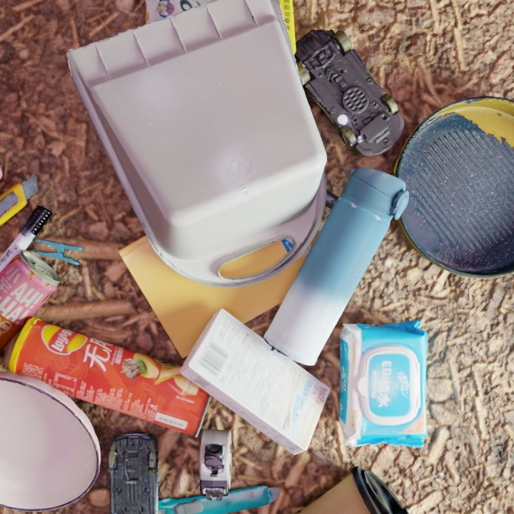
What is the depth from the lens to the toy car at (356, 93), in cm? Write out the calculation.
Edges: (305, 34), (389, 149)
Actual span parallel to the image plane ≈ 15.7 cm
Span in pixels = √((389 - 305)² + (149 - 34)²) = 142 px
Focal length ≈ 660 px
Depth = focal length · actual span / span in pixels = 660 · 15.7 / 142 = 73.0 cm
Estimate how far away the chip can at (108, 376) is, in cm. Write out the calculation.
Edges: (13, 343), (206, 410)
Actual span parallel to the image plane ≈ 22.3 cm
Span in pixels = √((206 - 13)² + (410 - 343)²) = 204 px
Depth = focal length · actual span / span in pixels = 660 · 22.3 / 204 = 72.1 cm
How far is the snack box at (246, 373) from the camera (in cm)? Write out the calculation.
Edges: (198, 337), (317, 424)
Actual span parallel to the image plane ≈ 15.9 cm
Span in pixels = √((317 - 198)² + (424 - 337)²) = 147 px
Depth = focal length · actual span / span in pixels = 660 · 15.9 / 147 = 71.4 cm
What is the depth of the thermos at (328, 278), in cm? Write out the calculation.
Edges: (386, 173), (288, 357)
Actual span parallel to the image plane ≈ 22.3 cm
Span in pixels = √((386 - 288)² + (357 - 173)²) = 208 px
Depth = focal length · actual span / span in pixels = 660 · 22.3 / 208 = 70.8 cm
